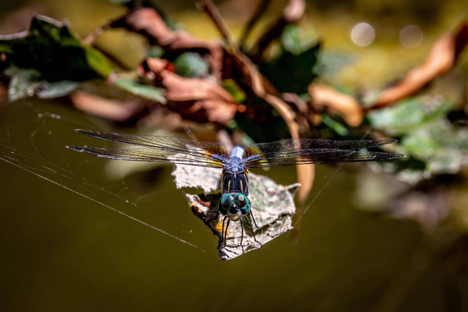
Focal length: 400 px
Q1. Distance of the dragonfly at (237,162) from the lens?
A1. 3.5 inches

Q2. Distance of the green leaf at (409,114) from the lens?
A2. 4.2 inches

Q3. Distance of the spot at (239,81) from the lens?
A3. 4.1 inches

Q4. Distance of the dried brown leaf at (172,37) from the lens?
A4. 3.9 inches

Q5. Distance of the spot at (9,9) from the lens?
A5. 5.5 inches

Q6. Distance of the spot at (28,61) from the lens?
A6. 3.6 inches

